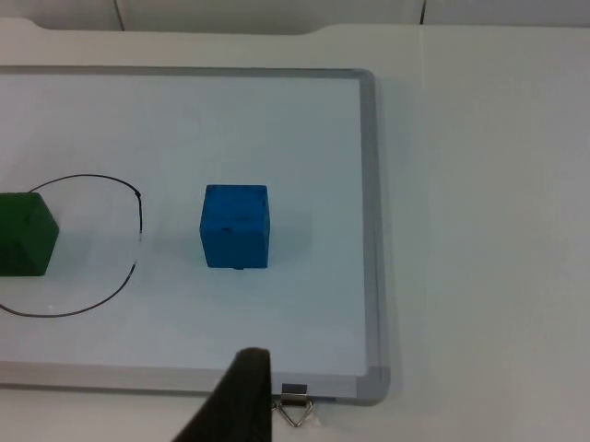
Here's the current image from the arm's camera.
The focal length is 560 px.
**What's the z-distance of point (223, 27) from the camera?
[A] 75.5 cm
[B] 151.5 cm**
[A] 75.5 cm

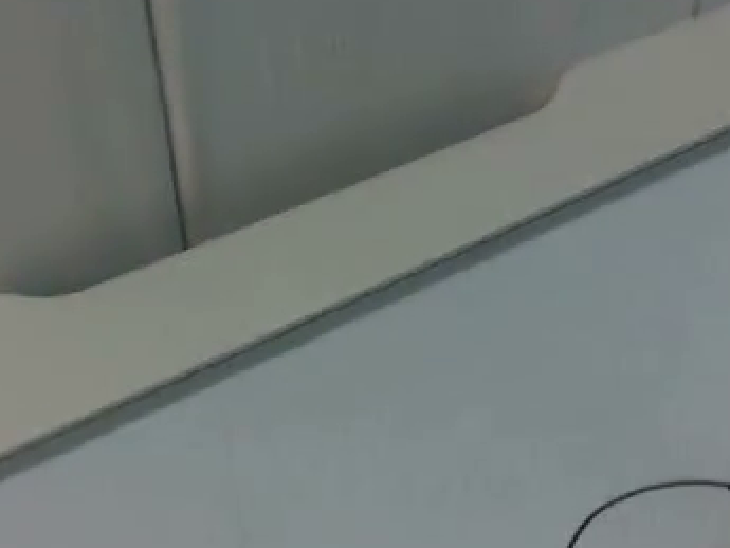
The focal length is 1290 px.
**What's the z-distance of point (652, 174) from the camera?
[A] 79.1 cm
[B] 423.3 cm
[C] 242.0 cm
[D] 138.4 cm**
[A] 79.1 cm

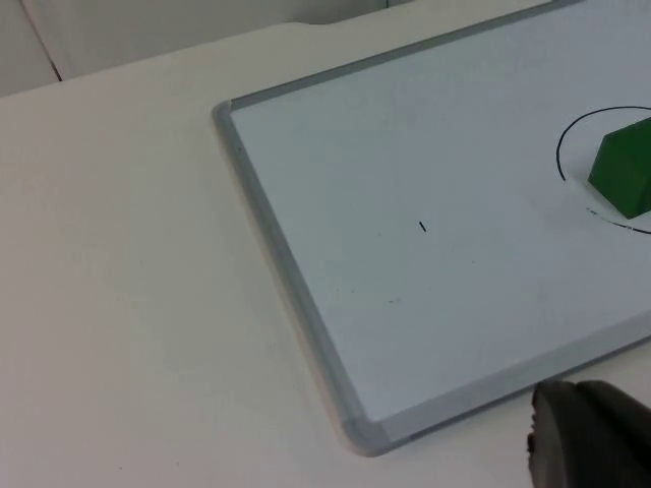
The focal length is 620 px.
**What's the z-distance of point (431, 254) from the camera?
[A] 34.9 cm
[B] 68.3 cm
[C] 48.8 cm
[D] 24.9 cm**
[C] 48.8 cm

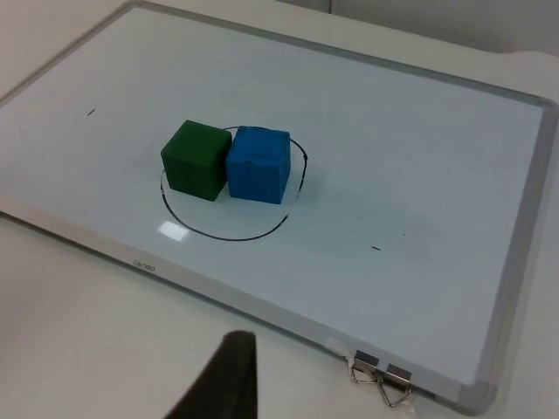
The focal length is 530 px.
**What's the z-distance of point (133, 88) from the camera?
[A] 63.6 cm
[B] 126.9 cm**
[A] 63.6 cm

